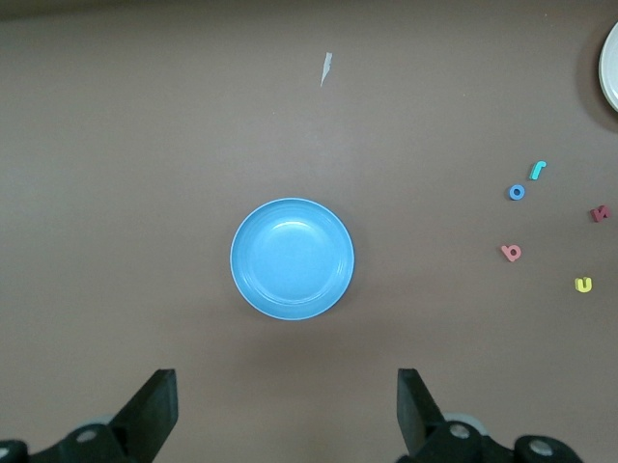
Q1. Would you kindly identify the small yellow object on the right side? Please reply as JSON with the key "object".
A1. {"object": "letter U"}

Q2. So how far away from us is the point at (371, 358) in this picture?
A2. 63.6 cm.

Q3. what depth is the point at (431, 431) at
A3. 11.3 cm.

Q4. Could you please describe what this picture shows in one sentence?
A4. A blue plate sits in the middle of a plain greyish-brown surface, with a few small colourful letter-shaped pieces to its right, part of a white object at the right edge, and dark gripper fingers at the bottom.

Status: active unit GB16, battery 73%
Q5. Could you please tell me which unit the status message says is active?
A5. Unit GB16

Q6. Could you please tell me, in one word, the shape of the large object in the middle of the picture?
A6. Round

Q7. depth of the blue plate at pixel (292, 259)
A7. 61.6 cm.

